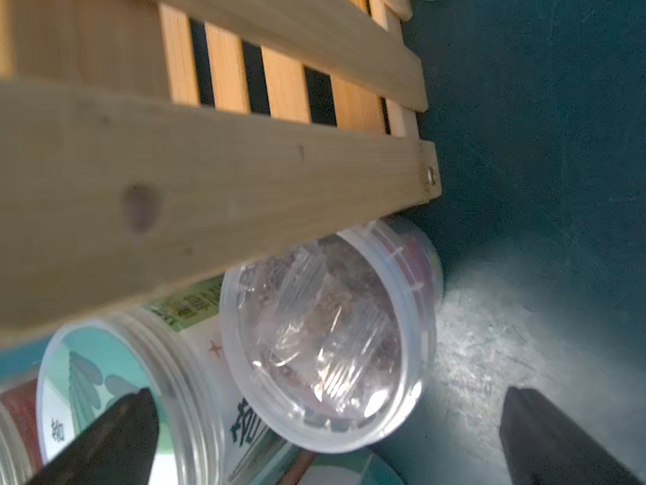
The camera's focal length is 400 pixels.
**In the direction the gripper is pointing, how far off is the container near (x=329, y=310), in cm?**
roughly 3.5cm

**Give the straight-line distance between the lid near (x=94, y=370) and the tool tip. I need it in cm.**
roughly 9.1cm

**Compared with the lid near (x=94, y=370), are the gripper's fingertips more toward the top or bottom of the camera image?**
bottom

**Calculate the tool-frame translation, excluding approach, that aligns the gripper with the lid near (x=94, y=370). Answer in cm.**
8.0cm to the left; 2.6cm down

